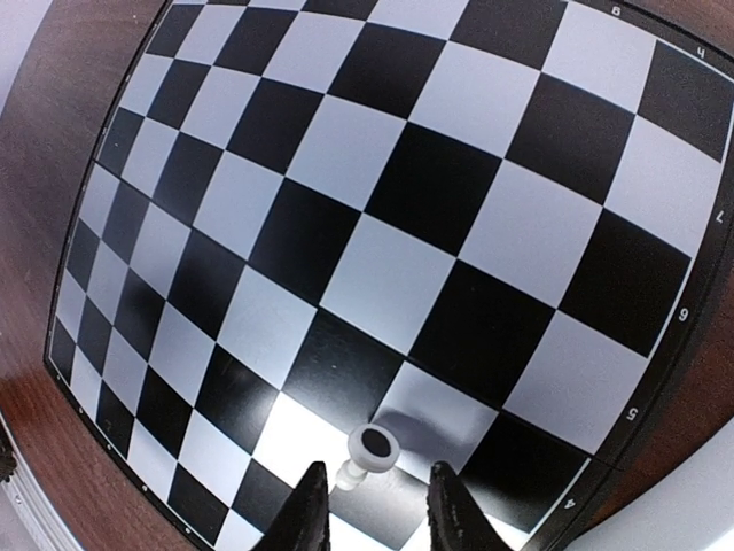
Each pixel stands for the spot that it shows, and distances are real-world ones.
Measure the straight-line distance from the spot at pixel <514, 282> to the spot at pixel <434, 75>.
Around 68 mm.

Distance of the spot at pixel <434, 75> from the lens?
Somewhere near 111 mm.

Tell me the distance from the camera to the spot at pixel <514, 282>.
102 mm.

Taking depth into account, what's the distance between the spot at pixel <618, 239> and the spot at pixel <123, 475>?
Just about 272 mm.

Could you estimate how much farther the spot at pixel <123, 475> is from the camera than the spot at pixel <664, 131>?
Roughly 94 mm.

Estimate how far from the lens the spot at pixel <669, 160> is.
87 mm.

